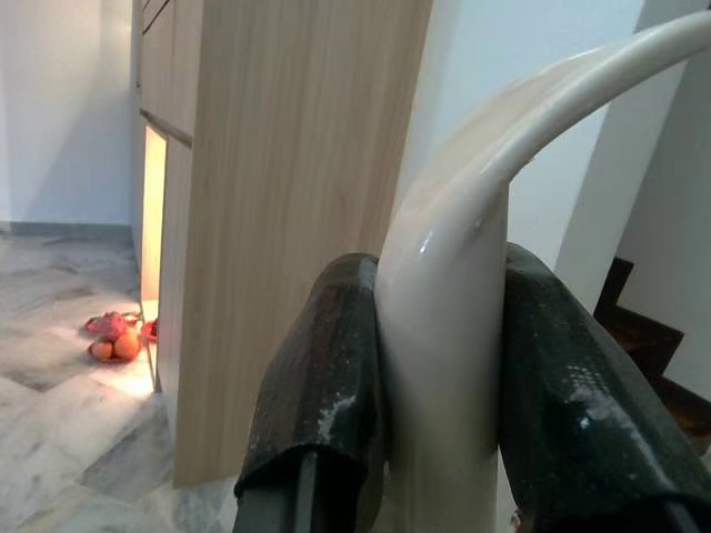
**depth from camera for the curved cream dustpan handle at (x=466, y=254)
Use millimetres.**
62 millimetres

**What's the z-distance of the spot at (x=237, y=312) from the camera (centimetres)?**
90.9 centimetres

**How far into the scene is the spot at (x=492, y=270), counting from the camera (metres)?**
0.064 metres

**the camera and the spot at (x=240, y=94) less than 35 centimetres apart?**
No

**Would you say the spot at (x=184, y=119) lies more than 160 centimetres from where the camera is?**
No

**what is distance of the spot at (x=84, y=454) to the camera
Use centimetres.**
103.3 centimetres

